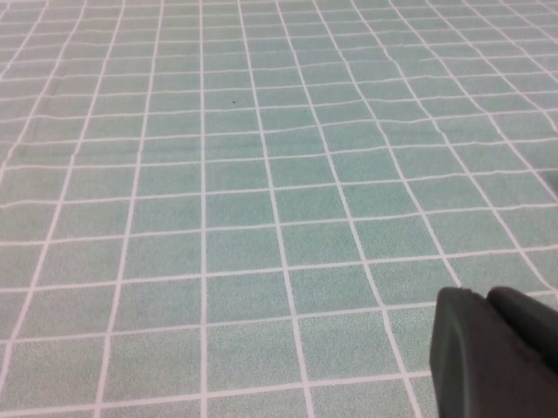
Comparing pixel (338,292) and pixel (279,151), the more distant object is pixel (279,151).
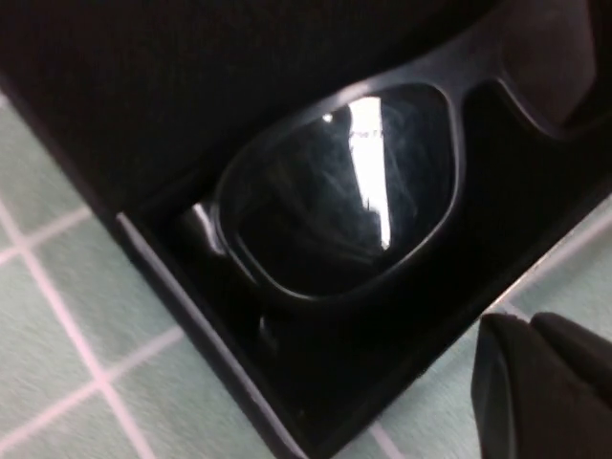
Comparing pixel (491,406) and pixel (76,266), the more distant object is pixel (76,266).
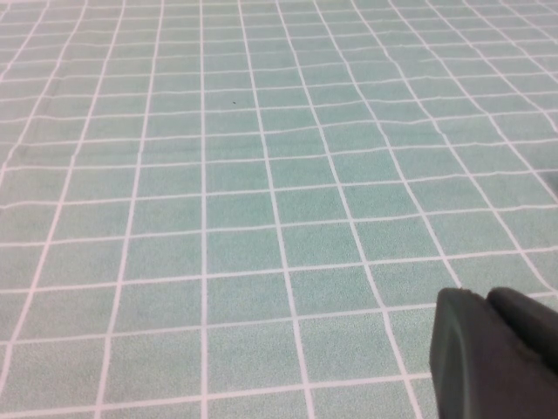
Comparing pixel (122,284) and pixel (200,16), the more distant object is pixel (200,16).
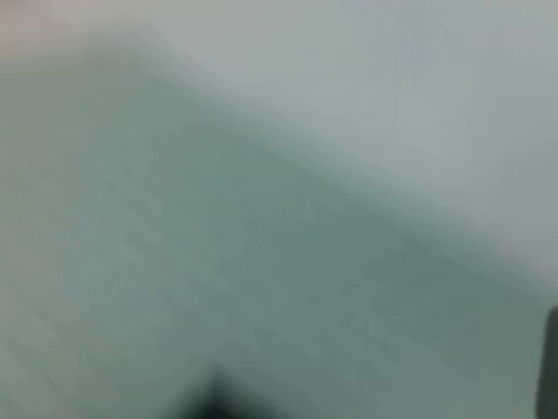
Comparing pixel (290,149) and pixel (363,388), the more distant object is pixel (290,149).
